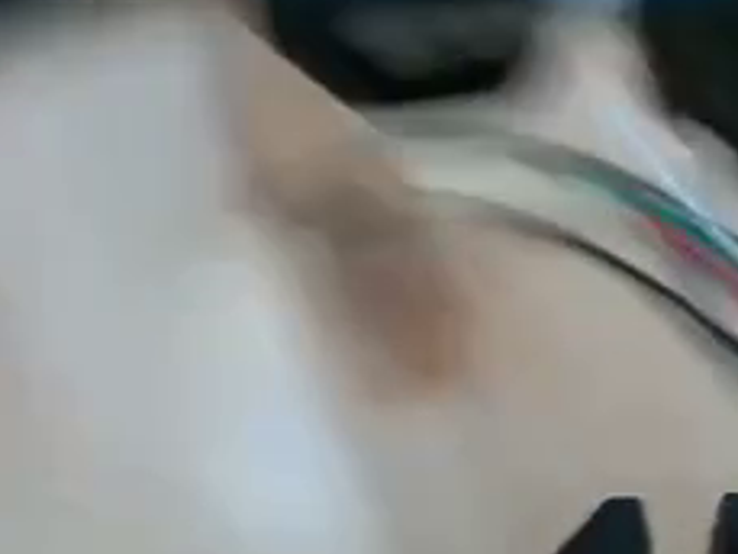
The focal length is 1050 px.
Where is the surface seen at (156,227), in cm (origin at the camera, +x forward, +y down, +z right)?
(34.6, -1.4, -6.2)

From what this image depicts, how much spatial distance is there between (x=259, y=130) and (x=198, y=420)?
0.119m

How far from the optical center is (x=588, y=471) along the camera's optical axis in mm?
241

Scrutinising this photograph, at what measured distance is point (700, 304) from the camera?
265 mm

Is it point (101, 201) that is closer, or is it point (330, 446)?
point (330, 446)

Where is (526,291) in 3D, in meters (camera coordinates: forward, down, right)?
(0.286, 0.004, 0.043)

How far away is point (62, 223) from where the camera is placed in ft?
1.177

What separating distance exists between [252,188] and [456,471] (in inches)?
5.24

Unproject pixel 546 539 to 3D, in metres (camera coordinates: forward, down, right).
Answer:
(0.231, 0.059, 0.040)

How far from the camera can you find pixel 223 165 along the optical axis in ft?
1.180

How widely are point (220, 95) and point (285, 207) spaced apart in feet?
0.232

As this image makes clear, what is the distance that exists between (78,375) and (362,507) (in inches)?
3.87

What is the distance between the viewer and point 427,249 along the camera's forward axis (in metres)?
0.307

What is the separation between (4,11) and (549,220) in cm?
24.6

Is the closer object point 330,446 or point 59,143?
point 330,446

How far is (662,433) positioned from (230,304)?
132mm

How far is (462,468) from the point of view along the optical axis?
0.824ft

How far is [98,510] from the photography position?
0.274 m

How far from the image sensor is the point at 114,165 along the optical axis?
1.228ft

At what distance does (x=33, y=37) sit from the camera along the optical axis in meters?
0.445
